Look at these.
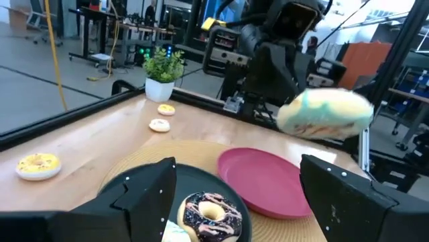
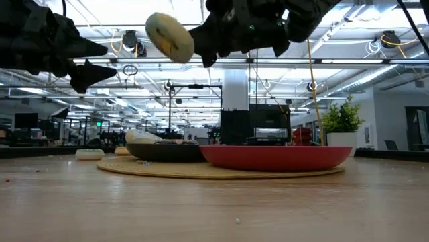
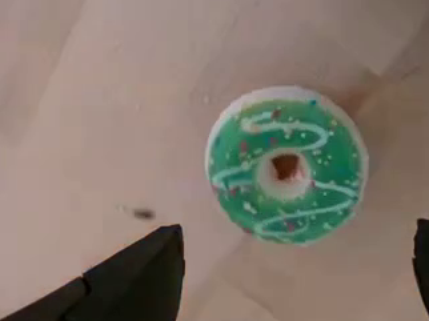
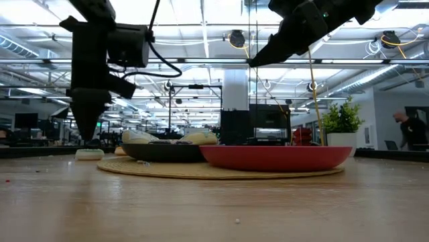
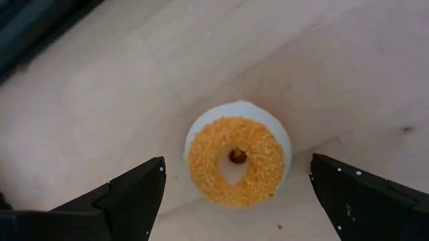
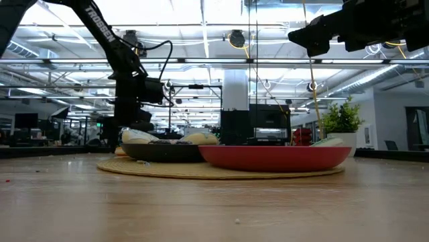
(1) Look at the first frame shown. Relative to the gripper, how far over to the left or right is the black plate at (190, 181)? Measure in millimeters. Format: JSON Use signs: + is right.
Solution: {"right_mm": -54}
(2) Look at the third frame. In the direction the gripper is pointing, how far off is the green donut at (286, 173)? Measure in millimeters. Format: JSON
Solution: {"result_mm": 26}
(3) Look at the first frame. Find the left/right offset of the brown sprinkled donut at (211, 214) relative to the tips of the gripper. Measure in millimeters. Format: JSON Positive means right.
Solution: {"right_mm": -17}
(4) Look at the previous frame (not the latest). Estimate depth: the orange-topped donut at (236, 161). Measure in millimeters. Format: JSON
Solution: {"result_mm": 92}
